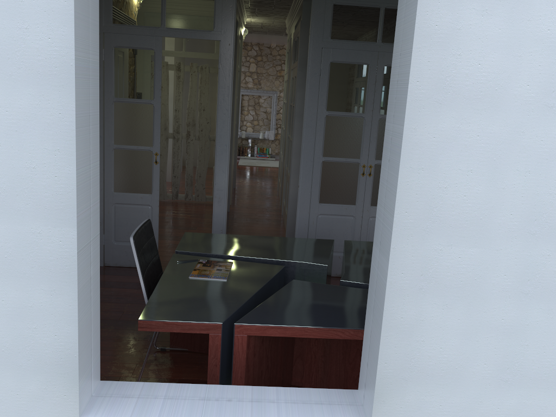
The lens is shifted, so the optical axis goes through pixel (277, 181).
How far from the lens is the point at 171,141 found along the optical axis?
348 inches

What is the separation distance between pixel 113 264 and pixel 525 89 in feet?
13.3

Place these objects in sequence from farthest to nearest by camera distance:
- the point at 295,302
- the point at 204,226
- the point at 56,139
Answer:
the point at 204,226
the point at 295,302
the point at 56,139

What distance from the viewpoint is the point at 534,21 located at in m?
1.57

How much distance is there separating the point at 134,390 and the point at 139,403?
0.27 feet

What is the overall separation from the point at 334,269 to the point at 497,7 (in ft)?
11.5

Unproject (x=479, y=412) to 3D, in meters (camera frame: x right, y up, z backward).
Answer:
(0.77, -0.88, -1.83)

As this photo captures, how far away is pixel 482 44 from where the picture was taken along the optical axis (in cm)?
158

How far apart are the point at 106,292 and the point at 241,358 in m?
2.17

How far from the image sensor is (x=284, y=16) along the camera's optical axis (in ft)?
25.7

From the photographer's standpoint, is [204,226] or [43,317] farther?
[204,226]

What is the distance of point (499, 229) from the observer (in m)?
1.70

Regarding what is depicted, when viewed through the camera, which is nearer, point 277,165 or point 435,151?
point 435,151

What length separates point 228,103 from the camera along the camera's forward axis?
14.4 feet

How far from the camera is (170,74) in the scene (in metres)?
8.63

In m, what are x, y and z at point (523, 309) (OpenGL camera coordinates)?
(0.89, -0.47, -1.75)

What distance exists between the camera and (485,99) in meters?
1.61

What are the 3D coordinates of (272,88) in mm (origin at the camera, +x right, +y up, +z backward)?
(-136, 2447, -12671)

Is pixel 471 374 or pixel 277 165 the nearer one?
pixel 471 374

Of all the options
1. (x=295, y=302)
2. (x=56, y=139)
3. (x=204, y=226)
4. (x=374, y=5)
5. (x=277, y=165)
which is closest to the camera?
(x=56, y=139)

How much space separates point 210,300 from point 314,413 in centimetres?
102

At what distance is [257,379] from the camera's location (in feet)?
8.12

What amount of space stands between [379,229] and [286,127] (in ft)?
18.4
